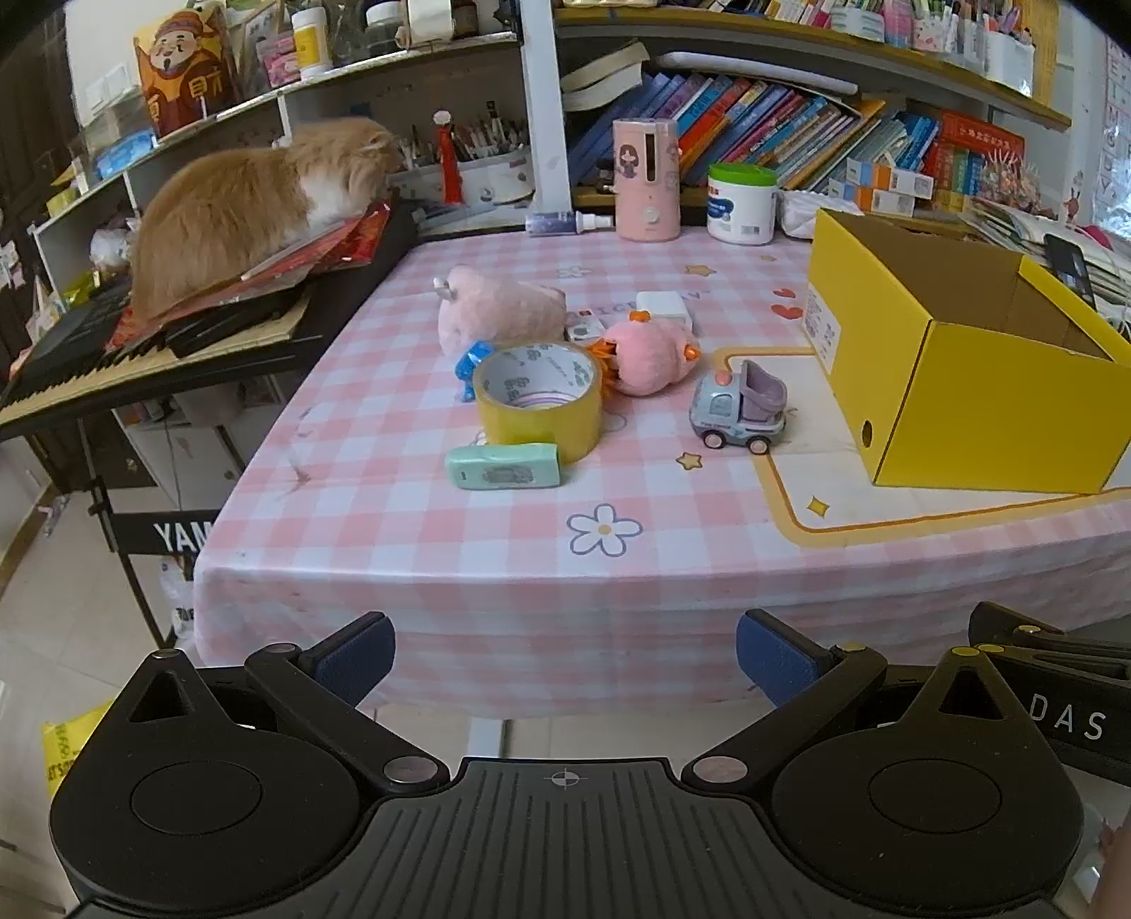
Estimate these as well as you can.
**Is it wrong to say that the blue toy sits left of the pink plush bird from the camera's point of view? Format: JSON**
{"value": "no"}

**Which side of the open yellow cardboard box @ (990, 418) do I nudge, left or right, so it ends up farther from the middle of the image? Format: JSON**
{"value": "left"}

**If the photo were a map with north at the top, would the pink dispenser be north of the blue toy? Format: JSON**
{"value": "yes"}

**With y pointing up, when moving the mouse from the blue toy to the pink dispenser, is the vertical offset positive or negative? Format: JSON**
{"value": "positive"}

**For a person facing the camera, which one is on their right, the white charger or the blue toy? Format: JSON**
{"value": "the blue toy"}

